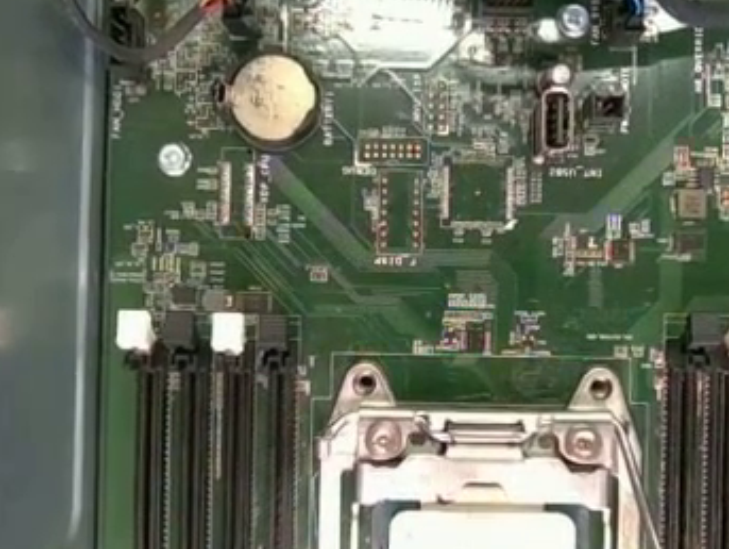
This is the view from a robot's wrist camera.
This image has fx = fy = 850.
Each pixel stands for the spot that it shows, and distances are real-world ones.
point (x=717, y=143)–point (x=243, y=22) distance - 0.115 m.
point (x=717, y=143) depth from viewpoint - 0.198 m.
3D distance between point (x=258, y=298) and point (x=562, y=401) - 0.076 m.
